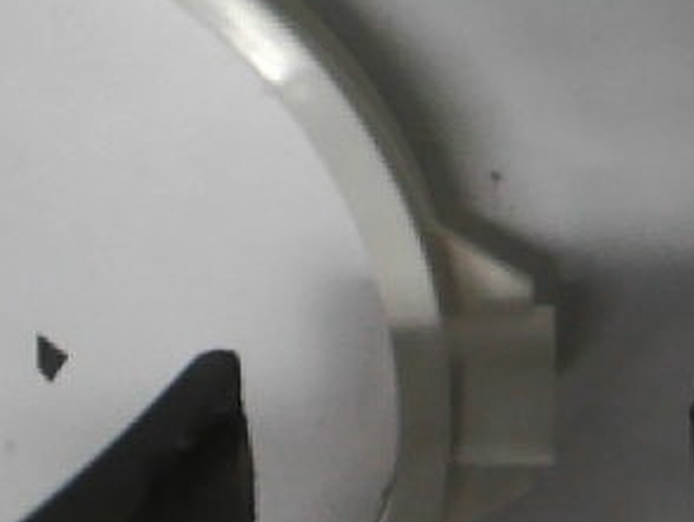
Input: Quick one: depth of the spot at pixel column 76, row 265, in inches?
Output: I'd estimate 6.1 inches.
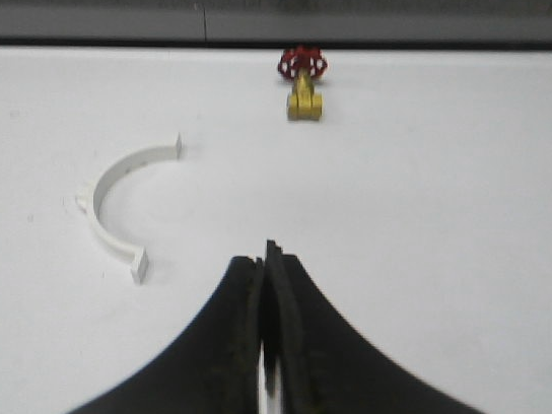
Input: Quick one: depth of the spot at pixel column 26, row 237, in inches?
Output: I'd estimate 15.8 inches.
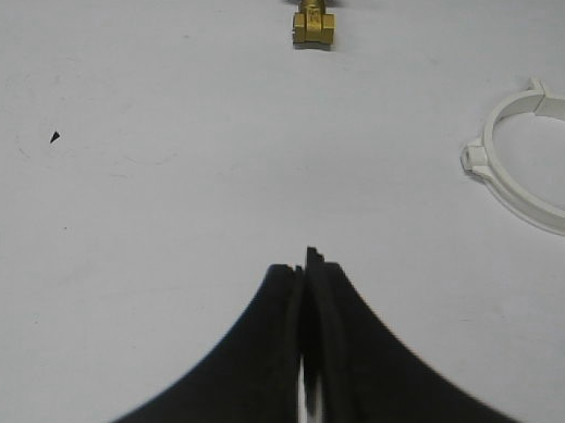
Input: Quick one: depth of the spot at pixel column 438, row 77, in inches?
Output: I'd estimate 17.3 inches.
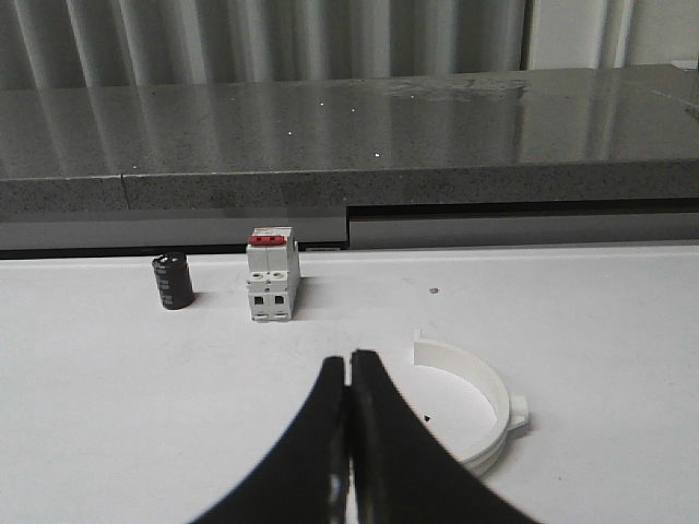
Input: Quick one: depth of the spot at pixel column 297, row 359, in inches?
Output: I'd estimate 16.8 inches.
